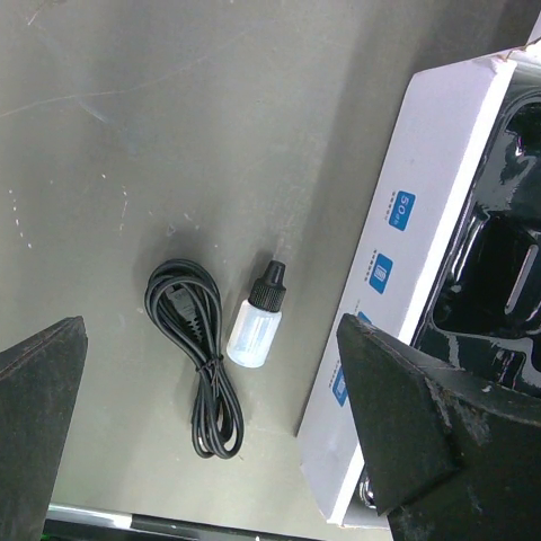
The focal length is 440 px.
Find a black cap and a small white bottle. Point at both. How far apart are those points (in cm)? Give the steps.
Black cap: pixel (267, 290), depth ≈ 21.1 cm
Small white bottle: pixel (260, 316), depth ≈ 21.4 cm
Offset in the image plane ≈ 1.3 cm
Depth offset = 21.4 - 21.1 = 0.3 cm
Straight-line distance = √(offset in the image plane² + depth offset²) = √(1.3² + 0.3²) = 1.3 cm
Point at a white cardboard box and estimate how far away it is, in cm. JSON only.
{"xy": [451, 106], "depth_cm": 16.4}
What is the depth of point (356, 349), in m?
0.129
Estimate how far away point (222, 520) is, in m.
0.276
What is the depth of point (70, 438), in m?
0.245
